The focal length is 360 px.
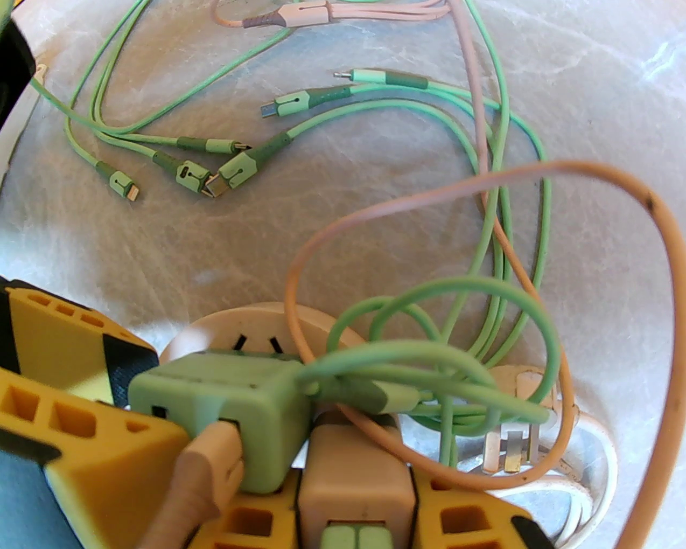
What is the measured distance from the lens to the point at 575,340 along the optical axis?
0.136 metres

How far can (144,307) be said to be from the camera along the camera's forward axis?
0.488 ft

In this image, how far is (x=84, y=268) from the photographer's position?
0.152m

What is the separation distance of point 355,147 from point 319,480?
0.123 meters

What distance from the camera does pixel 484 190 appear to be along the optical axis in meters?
0.139

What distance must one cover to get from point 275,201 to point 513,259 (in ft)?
0.329

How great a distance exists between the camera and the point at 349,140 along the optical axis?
14.4cm

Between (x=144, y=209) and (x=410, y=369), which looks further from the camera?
(x=144, y=209)

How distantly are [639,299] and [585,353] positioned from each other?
0.148 feet

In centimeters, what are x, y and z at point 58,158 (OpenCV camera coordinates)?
(-17.5, -7.5, 15.7)

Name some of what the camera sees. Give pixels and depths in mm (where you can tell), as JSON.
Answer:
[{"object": "pink cable", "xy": [536, 171]}, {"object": "beige plug", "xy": [357, 475], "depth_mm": 67}]

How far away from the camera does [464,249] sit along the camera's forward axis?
0.140m

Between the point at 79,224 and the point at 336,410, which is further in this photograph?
the point at 79,224

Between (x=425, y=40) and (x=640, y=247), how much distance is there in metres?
0.149

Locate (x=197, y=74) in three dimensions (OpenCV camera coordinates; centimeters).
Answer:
(-7.4, -10.3, 15.0)

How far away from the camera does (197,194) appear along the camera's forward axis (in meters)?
0.148

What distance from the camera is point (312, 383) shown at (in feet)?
0.279
